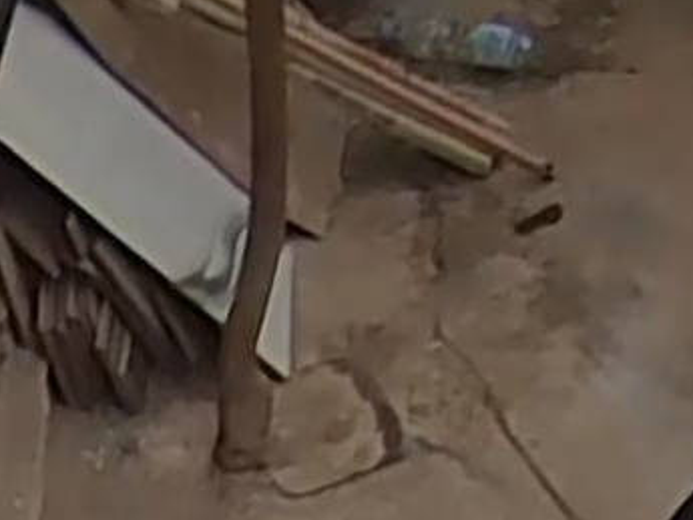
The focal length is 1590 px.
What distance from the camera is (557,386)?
208.1cm

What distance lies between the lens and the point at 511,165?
2442 mm

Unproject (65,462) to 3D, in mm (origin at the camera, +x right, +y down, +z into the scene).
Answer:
(-340, 245, 1929)

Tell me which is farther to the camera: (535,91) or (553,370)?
(535,91)

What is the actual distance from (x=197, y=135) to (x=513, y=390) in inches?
22.84

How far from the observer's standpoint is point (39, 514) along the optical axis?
1812 mm

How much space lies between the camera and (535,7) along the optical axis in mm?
2915

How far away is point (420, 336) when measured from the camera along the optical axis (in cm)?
213.5

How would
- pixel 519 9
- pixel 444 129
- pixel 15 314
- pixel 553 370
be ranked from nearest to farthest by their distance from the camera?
pixel 15 314 → pixel 553 370 → pixel 444 129 → pixel 519 9

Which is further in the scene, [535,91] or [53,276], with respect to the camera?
[535,91]

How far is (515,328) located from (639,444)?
0.24m

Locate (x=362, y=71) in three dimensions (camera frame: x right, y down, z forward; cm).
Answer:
(2.4, -28.5, 238.9)

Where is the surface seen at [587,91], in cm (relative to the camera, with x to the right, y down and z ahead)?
(41.1, -28.8, 270.0)

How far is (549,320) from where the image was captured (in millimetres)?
2218

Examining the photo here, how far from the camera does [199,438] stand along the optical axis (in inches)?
80.24

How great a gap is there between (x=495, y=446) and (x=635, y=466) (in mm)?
191

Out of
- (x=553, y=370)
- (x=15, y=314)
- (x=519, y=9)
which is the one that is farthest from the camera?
(x=519, y=9)

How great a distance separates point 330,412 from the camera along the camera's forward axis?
6.667 ft

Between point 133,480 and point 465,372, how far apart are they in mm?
449

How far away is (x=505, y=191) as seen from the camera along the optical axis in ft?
7.92

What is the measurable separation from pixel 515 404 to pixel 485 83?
2.349ft

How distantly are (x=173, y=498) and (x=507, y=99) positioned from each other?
956mm

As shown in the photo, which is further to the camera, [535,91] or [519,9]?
[519,9]
